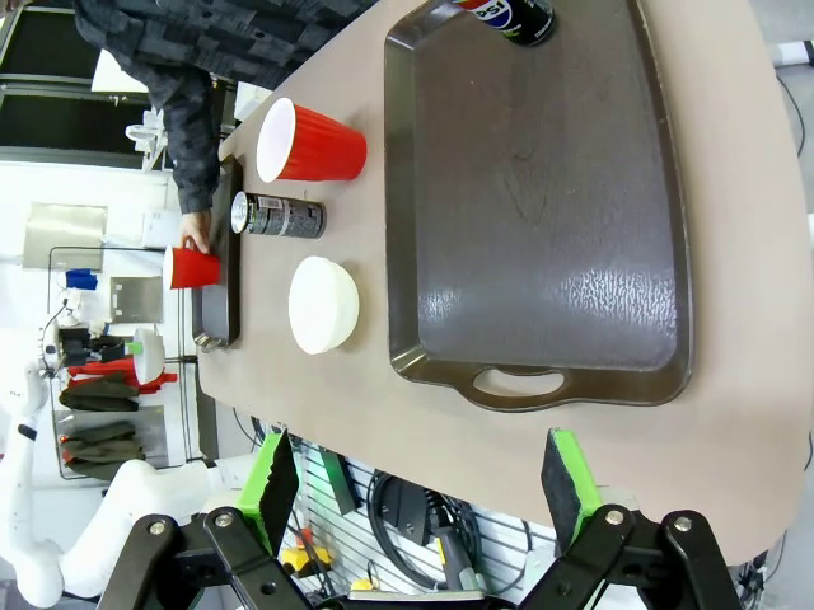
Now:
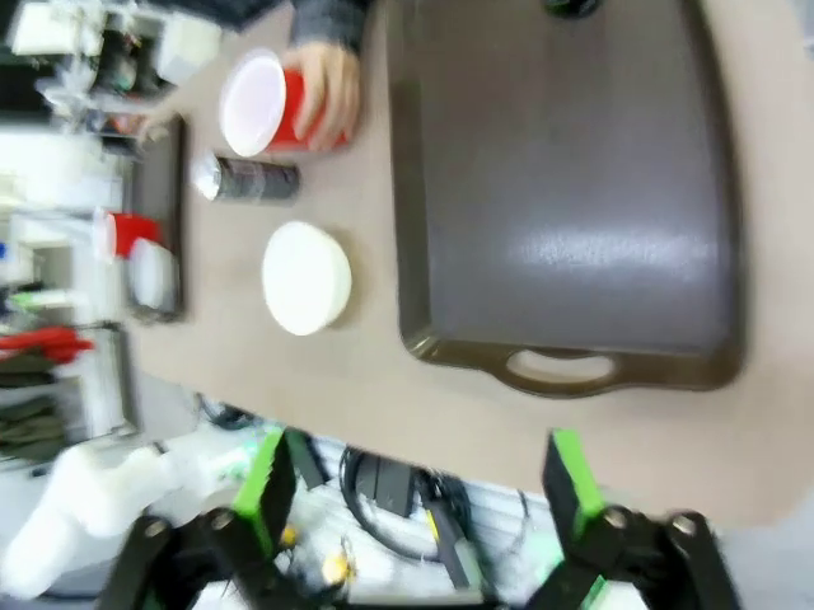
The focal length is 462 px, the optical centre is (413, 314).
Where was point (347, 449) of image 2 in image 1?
[373, 474]
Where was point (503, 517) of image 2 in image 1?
[510, 551]
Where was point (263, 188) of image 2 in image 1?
[288, 222]
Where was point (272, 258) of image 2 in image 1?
[294, 286]
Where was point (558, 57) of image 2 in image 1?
[520, 85]
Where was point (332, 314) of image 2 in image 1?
[340, 336]
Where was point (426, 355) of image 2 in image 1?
[408, 372]
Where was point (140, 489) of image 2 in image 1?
[184, 499]
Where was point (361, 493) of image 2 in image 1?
[386, 521]
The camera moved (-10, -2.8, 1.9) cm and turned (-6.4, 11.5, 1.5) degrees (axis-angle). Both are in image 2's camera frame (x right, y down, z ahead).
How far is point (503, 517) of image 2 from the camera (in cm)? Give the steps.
In image 1: (510, 551)
Lens distortion: too large to triangulate
Depth ≈ 56.7 cm
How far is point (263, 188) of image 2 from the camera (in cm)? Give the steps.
In image 1: (288, 222)
Lens distortion: too large to triangulate
Depth ≈ 48.6 cm
